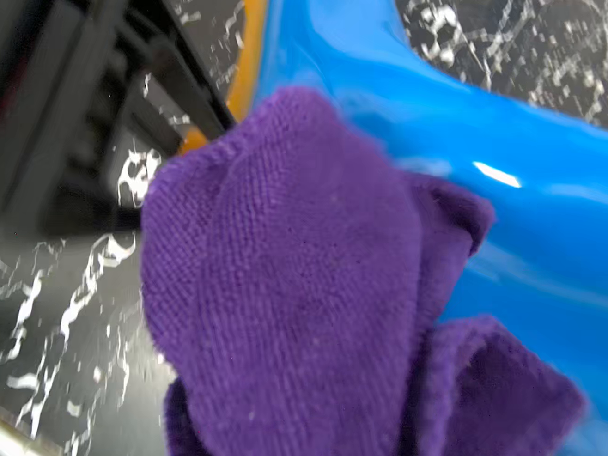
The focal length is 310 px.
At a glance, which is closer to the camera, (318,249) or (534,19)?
(318,249)

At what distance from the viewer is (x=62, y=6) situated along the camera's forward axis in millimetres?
65

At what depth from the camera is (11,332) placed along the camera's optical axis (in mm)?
234

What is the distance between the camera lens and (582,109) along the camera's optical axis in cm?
21.5

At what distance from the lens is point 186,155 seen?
0.067m

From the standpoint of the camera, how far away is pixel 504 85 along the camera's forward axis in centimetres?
22.2

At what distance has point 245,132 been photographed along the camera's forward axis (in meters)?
0.068

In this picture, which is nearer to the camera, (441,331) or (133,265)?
(441,331)

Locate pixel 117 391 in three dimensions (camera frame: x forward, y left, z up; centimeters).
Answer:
(22.2, 12.9, -10.6)

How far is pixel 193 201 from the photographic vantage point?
2.54 inches

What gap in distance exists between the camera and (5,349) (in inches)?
9.15

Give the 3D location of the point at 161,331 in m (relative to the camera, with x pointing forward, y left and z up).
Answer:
(0.062, 0.028, -0.019)

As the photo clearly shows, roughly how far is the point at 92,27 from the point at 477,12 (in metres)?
0.266

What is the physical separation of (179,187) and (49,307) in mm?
239

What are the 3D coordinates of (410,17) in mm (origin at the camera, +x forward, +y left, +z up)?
(234, -82, 151)

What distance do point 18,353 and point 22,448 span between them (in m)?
0.060

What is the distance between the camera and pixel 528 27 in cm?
22.5

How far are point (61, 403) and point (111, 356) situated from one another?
0.147 ft

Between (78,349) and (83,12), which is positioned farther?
(78,349)

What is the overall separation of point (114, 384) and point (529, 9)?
0.396 metres

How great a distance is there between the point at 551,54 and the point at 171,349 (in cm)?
29.9
